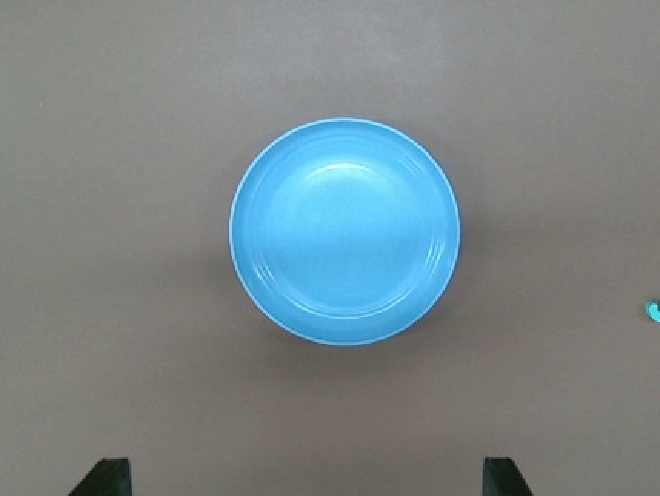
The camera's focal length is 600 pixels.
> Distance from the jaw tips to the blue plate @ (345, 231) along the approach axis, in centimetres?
I'd say 36.4 centimetres.
